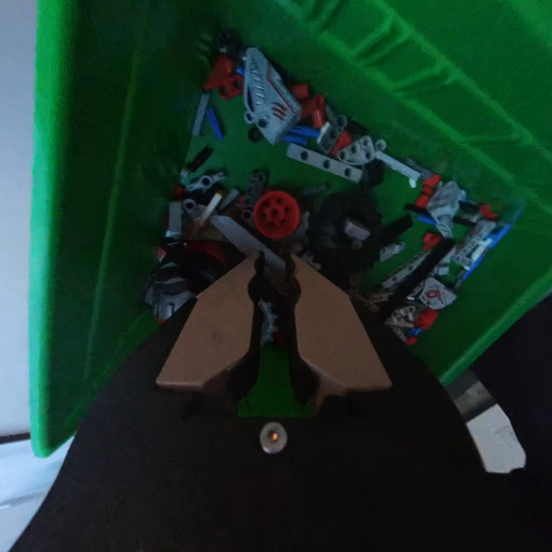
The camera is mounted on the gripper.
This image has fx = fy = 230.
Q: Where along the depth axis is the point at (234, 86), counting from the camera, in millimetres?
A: 125 mm.
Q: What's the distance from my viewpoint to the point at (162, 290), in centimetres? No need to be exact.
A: Somewhere near 13 cm.
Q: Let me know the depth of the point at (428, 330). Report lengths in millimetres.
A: Roughly 236 mm.
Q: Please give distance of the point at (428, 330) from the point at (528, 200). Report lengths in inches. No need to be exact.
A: That's roughly 5 in.
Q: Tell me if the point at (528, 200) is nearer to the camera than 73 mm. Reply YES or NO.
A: NO.
